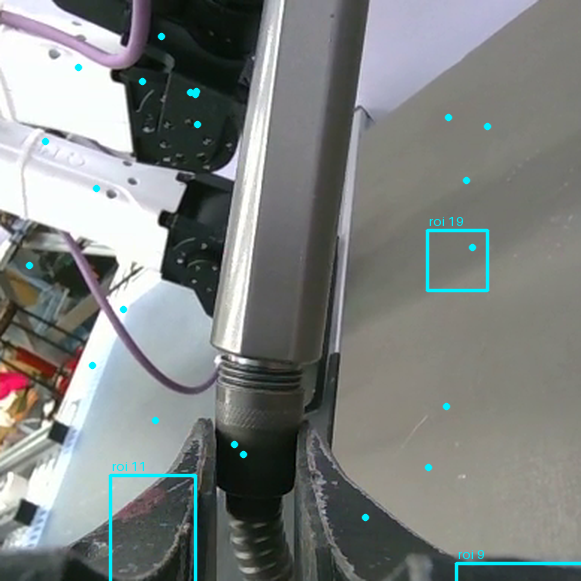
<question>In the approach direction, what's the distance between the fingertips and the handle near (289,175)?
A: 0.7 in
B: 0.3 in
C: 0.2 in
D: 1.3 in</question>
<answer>D: 1.3 in</answer>
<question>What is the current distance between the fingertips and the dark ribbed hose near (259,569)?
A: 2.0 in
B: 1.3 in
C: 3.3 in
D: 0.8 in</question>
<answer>B: 1.3 in</answer>
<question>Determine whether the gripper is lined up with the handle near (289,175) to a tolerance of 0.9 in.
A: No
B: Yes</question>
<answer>A: No</answer>
